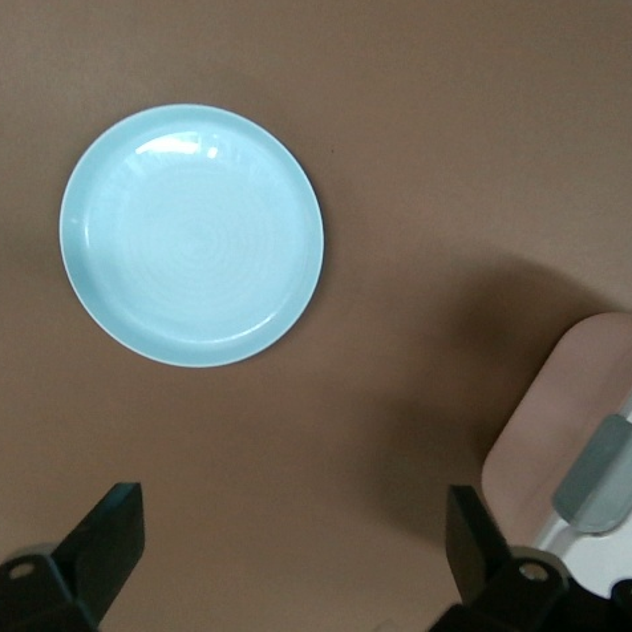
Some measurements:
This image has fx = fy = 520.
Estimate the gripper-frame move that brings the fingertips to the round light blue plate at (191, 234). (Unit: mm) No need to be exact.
left by 89, up by 105 and forward by 224
